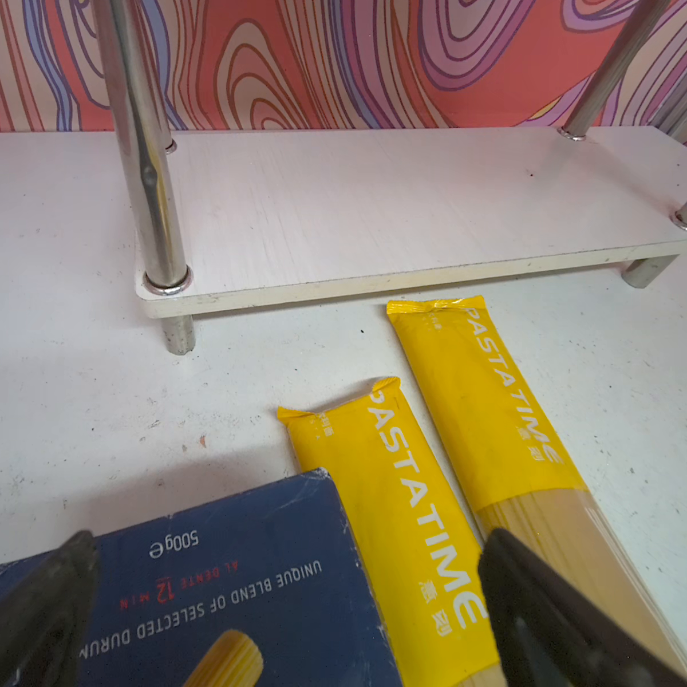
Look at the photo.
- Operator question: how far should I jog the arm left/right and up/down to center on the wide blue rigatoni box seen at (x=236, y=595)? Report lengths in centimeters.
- 1.8 centimetres left, 5.8 centimetres down
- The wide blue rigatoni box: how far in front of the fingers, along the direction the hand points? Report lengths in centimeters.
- 2.7 centimetres
